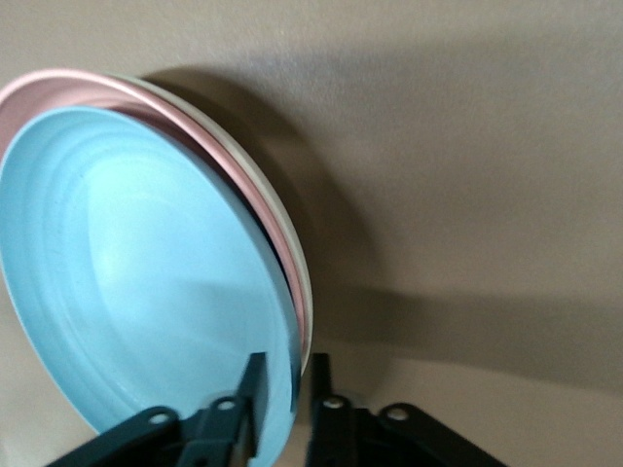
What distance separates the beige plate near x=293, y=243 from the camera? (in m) The beige plate near x=293, y=243 sits about 0.149 meters away.
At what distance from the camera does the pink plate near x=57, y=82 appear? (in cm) I'd estimate 16.2 centimeters.
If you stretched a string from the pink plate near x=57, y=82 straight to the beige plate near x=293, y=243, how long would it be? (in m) approx 0.125 meters
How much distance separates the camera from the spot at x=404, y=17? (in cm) Depth: 13.0 centimeters.
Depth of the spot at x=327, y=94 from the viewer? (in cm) 15.3 centimeters.
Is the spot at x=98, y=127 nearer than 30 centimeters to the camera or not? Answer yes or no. yes
